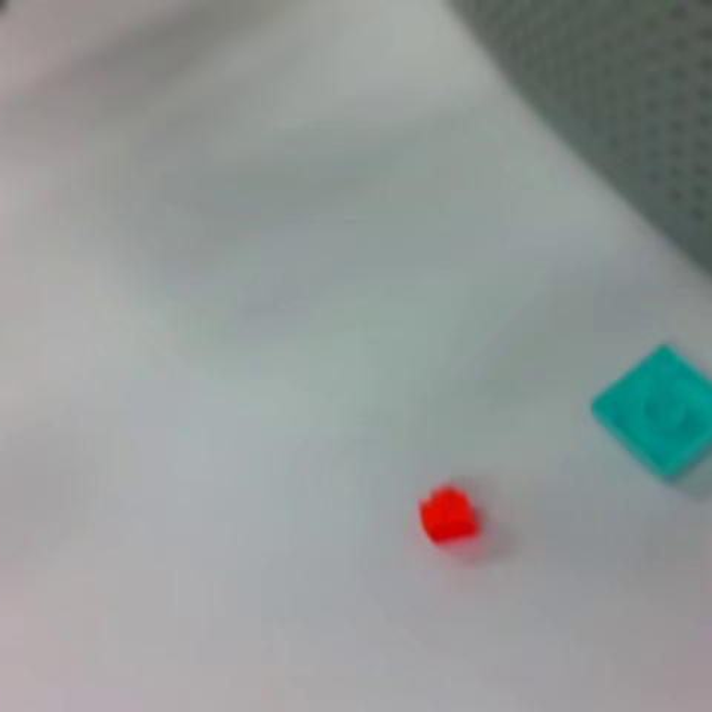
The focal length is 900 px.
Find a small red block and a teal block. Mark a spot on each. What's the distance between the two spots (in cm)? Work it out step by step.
Small red block: at (450, 518), depth ≈ 29.2 cm
Teal block: at (663, 408), depth ≈ 29.3 cm
Gap in the image plane ≈ 7.8 cm
Depth gap = 29.3 − 29.2 = 0.1 cm
Total distance = √(gap in the image plane² + depth gap²) = √(7.8² + 0.1²) = 7.8 cm
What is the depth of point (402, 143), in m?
0.40
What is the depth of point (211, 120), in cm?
46.1
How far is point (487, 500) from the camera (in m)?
0.30
